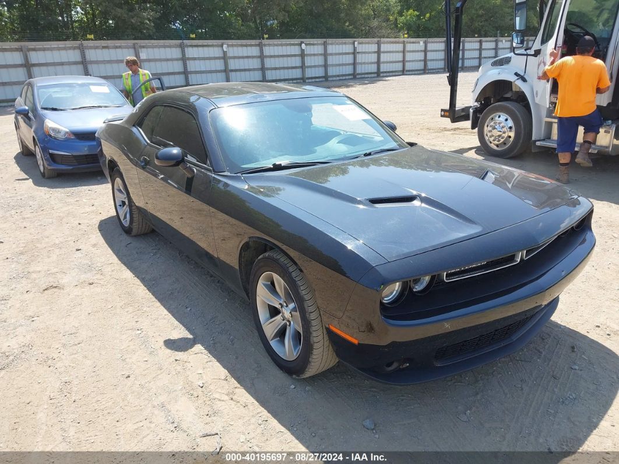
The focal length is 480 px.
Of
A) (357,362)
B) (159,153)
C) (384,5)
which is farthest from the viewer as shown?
(384,5)

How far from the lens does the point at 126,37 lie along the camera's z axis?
2762 centimetres

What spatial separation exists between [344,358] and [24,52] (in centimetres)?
2278

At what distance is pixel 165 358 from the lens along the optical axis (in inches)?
128

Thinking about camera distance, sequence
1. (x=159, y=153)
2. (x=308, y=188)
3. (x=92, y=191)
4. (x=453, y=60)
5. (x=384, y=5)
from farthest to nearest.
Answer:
(x=384, y=5), (x=453, y=60), (x=92, y=191), (x=159, y=153), (x=308, y=188)

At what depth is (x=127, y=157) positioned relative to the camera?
187 inches

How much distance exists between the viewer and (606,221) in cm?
523

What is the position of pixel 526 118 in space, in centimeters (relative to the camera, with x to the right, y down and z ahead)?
(342, -178, 764)

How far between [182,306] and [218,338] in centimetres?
61

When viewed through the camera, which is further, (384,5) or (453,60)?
(384,5)

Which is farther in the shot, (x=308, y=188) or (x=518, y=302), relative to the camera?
(x=308, y=188)

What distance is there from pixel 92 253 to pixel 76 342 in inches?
69.3

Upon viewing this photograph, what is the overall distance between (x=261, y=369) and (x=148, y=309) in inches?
51.2

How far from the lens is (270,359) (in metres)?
3.14

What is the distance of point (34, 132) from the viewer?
8023 mm

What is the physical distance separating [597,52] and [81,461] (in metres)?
7.42

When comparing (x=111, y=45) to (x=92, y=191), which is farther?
(x=111, y=45)

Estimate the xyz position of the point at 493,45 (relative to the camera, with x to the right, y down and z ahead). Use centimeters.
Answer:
(1365, -1381, 3597)

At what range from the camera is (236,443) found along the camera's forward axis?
2508 mm

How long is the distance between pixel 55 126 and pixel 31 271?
3.90 m

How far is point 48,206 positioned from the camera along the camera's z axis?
6.63 m

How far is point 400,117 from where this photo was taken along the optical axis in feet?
44.4

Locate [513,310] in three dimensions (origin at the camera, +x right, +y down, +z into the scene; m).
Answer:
(1.03, 0.40, 2.45)
